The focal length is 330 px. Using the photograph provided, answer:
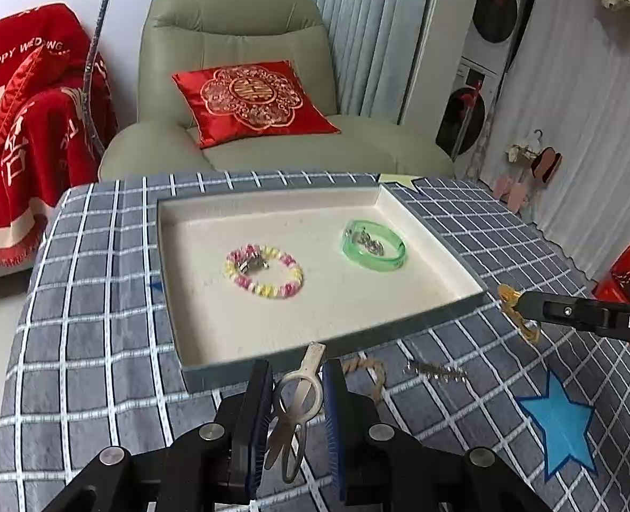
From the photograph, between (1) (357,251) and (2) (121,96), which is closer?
(1) (357,251)

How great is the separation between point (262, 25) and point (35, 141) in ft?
2.987

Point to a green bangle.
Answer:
[374,245]

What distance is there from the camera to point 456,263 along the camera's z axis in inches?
13.22

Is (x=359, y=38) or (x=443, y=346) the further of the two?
(x=359, y=38)

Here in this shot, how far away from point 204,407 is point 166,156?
575 millimetres

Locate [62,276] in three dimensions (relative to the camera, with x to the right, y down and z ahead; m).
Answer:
(-0.237, 0.014, 0.243)

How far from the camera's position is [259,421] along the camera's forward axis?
0.078 m

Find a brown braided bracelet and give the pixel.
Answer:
(369, 374)

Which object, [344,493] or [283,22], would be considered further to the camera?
[283,22]

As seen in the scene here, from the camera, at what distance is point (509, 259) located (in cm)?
42.8

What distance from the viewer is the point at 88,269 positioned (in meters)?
0.258

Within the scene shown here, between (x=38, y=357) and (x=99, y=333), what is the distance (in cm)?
5.9

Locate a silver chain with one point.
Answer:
(436,371)

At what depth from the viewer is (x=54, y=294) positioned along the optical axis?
22.5 centimetres

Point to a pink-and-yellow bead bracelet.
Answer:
(264,271)

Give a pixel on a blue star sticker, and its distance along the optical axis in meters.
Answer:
[560, 425], 0.219 meters

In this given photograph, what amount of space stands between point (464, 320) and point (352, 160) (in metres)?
0.595

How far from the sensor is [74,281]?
0.244 m

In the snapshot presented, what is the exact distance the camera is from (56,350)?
0.622 ft

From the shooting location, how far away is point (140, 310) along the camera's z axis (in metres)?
0.243

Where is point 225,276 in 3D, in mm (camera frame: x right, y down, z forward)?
(-80, 18, 288)

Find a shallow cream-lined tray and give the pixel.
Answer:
(427,245)
